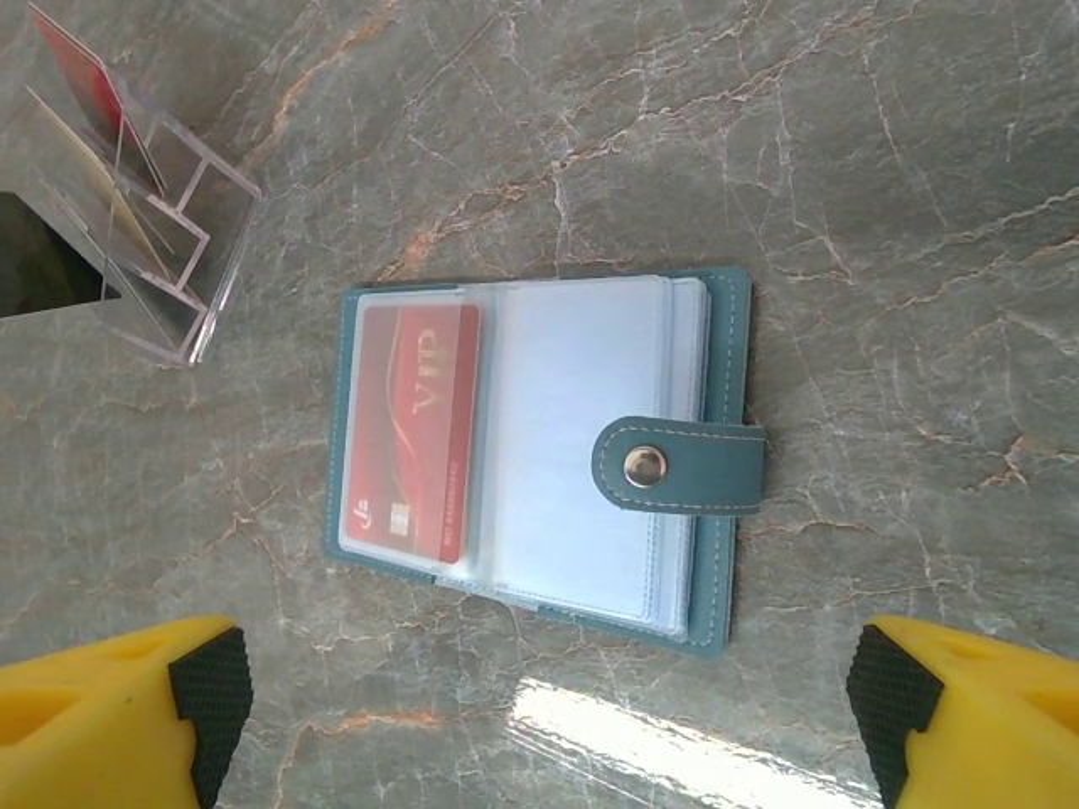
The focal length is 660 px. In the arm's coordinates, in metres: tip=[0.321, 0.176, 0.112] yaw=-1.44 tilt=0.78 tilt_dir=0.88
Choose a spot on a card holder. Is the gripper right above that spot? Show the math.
Card holder: at (724, 506)
Going straight down, the gripper lands at: (752, 560)
Offset right in the picture ≈ -0.001 m
Offset up in the picture ≈ 0.015 m
Picture right, in the arm's axes = (cos(yaw), sin(yaw)) = (cos(-1.44), sin(-1.44)) = (0.130, -0.991)
Picture up, in the arm's axes = (-sin(yaw), cos(yaw)) = (0.991, 0.130)
Move = offset right × picture right + offset up × picture up = -0.001 × (0.130, -0.991) + 0.015 × (0.991, 0.130) = (0.015, 0.003) m
New position = tip + move = (0.321, 0.176) + (0.015, 0.003) = (0.336, 0.179) m
Length of the move = √(0.015² + 0.003²) = 0.015 m
Lined up (within 0.02 m)? 0.015 < 0.02, so yes
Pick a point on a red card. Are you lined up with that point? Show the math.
Red card: at (412, 430)
Going straight down, the gripper lands at: (752, 560)
Offset right in the picture ≈ -0.113 m
Offset up in the picture ≈ 0.036 m
Picture right, in the arm's axes = (cos(yaw), sin(yaw)) = (cos(-1.44), sin(-1.44)) = (0.130, -0.991)
Picture up, in the arm's axes = (-sin(yaw), cos(yaw)) = (0.991, 0.130)
Move = offset right × picture right + offset up × picture up = -0.113 × (0.130, -0.991) + 0.036 × (0.991, 0.130) = (0.021, 0.117) m
New position = tip + move = (0.321, 0.176) + (0.021, 0.117) = (0.342, 0.293) m
Length of the move = √(0.021² + 0.117²) = 0.119 m
Lined up (within 0.02 m)? 0.119 ≥ 0.02, so no
